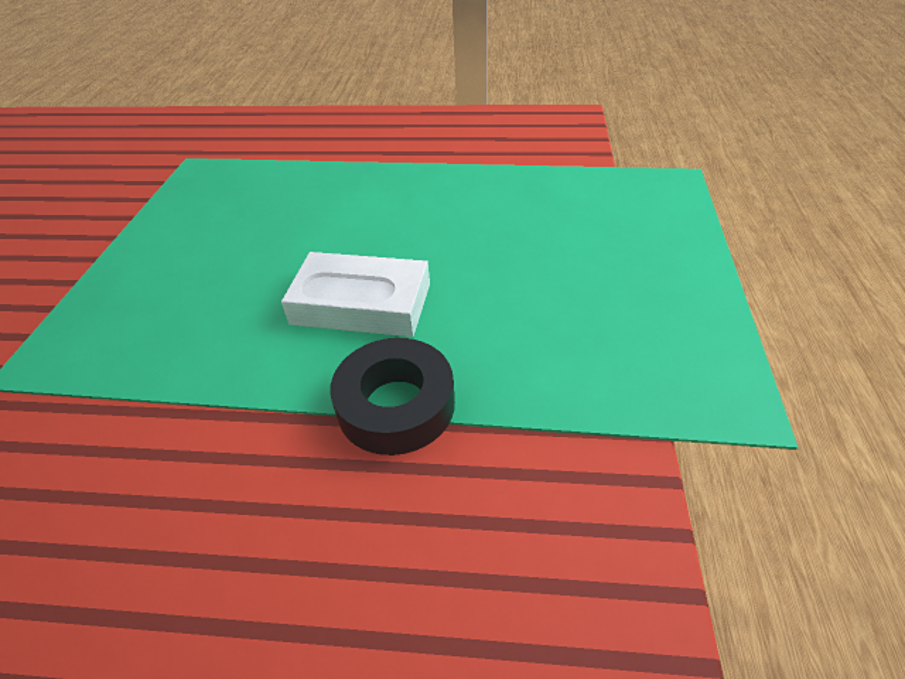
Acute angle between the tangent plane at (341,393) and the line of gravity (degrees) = 90
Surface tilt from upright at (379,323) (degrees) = 0
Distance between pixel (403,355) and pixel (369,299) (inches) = 2
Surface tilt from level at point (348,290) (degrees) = 0
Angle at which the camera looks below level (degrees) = 46
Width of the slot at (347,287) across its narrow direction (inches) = 1
